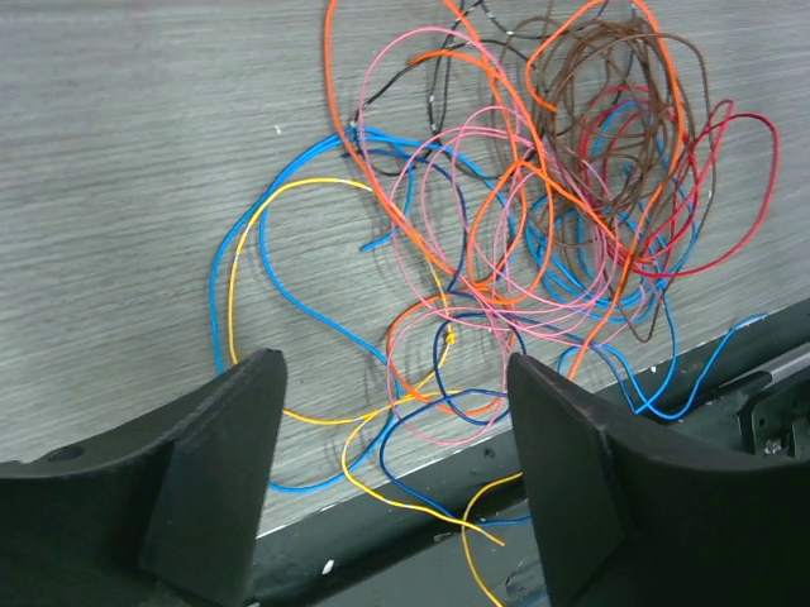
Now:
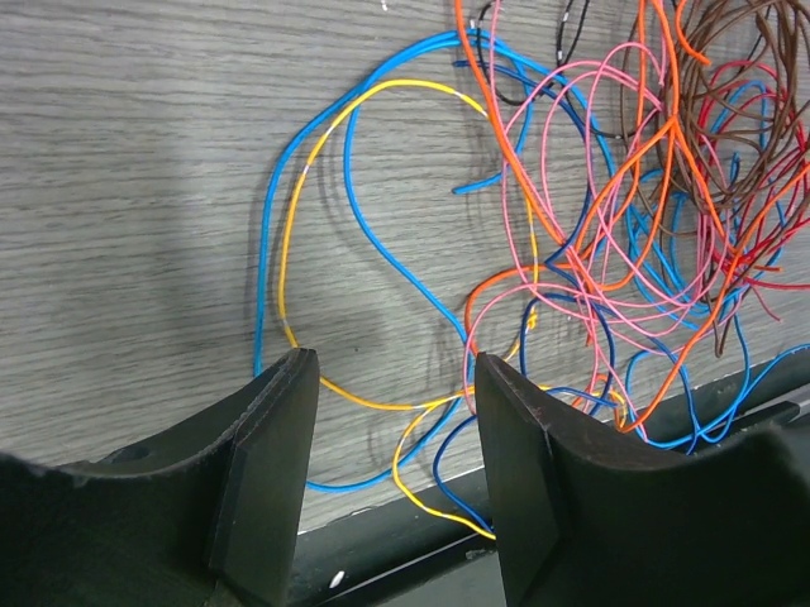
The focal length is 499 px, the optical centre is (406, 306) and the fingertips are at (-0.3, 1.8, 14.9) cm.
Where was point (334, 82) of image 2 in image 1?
[249, 192]
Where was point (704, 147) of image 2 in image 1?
[587, 169]
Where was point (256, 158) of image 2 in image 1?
[200, 257]
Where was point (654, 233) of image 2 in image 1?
[551, 248]
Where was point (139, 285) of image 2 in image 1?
[132, 359]
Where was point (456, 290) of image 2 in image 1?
[378, 324]
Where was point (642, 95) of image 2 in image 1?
[513, 141]
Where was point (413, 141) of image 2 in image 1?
[319, 219]
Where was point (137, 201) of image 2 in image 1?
[122, 303]
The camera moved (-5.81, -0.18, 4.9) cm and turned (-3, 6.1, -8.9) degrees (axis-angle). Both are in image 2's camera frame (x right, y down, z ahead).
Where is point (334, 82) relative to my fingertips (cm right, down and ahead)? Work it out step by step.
Match in image 1: (249, 192)
Lens distortion: small
With the camera's turn undone = (249, 192) rotated by (3, -6.1, 8.9) degrees = (209, 131)
Shift in x = 209 - 334 = -125 px
Pixels from centre = 209 - 406 = -197 px
Depth = (focal length * move right - pixels from centre * move ahead) / shift = (499 * (-5.81) - (-197) * 4.9) / (-125) = (-2899.19 - (-965.3)) / (-125) = -1933.89 / (-125) = 15.5 cm
Right of the camera = (x - centre x) * depth / focal length = (334 - 406) * 15.5 / 499 = -2.2 cm
Down from the camera = (y - centre y) * depth / focal length = (82 - 306) * 15.5 / 499 = -7.0 cm
From the fingertips = (right, down, depth) - fingertips = (-2.2, -7.0, 15.5) - (-0.3, 1.8, 14.9) = (-1.9, -8.8, 0.6) cm
Between the fingers? no
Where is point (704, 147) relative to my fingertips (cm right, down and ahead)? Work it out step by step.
Match in image 1: (587, 169)
Lens distortion: small
With the camera's turn undone = (587, 169) rotated by (3, -6.1, 8.9) degrees = (552, 171)
Shift in x = 552 - 704 = -152 px
Pixels from centre = 552 - 406 = 146 px
Depth = (focal length * move right - pixels from centre * move ahead) / shift = (499 * (-5.81) - 146 * 4.9) / (-152) = (-2899.19 - 715.4) / (-152) = -3614.59 / (-152) = 23.8 cm
Right of the camera ~ 14.4 cm
Down from the camera ~ -7.7 cm
From the fingertips = (right, down, depth) - fingertips = (14.4, -7.7, 23.8) - (-0.3, 1.8, 14.9) = (14.7, -9.5, 8.9) cm
Between the fingers? no
